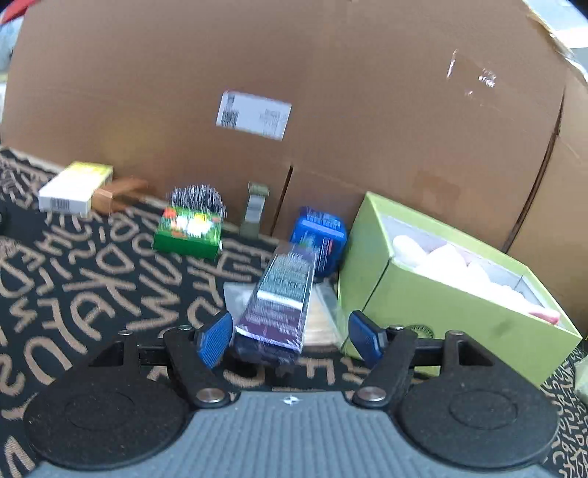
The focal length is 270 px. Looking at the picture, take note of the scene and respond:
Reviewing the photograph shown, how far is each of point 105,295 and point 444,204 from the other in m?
0.37

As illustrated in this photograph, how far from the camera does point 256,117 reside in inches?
10.98

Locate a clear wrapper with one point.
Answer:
[239, 298]

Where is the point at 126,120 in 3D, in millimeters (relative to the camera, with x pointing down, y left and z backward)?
(-171, 217, -287)

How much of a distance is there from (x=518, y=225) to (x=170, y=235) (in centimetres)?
44.9

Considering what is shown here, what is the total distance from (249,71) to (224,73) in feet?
0.10

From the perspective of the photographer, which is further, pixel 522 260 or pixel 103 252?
pixel 522 260

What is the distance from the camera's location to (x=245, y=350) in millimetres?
130

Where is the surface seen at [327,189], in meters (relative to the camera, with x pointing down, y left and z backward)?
(-0.069, -0.043, -0.310)

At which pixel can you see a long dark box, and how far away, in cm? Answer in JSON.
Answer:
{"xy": [283, 305], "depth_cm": 15.2}

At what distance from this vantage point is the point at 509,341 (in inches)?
6.65

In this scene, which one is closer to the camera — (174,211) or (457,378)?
(457,378)

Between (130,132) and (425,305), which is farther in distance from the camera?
(130,132)

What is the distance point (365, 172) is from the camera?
297 millimetres

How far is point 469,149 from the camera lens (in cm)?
26.6

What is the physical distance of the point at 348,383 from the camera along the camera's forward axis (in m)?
0.17

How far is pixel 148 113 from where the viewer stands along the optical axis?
28.2cm

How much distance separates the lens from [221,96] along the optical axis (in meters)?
0.27

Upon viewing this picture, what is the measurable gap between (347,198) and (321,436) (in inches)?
11.47
